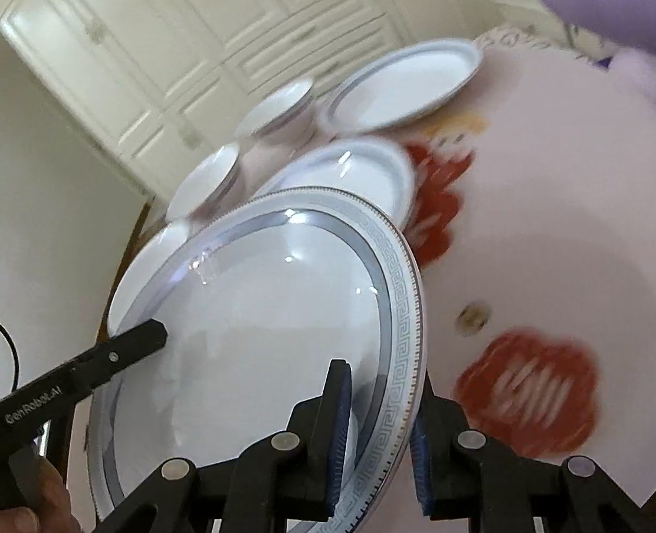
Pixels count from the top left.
(1) What depth would a depth sensor at the camera report for the table near 587,255?
Solution: About 16.8cm.
(2) How far is the table near 587,255 located from point 474,183?
Solution: About 10.3cm.
(3) Distance from camera: which is greater, point 293,165 or point 516,481?
Solution: Point 293,165.
(4) How far off is point 73,159 from whoever took this picture?
Solution: About 252.8cm.
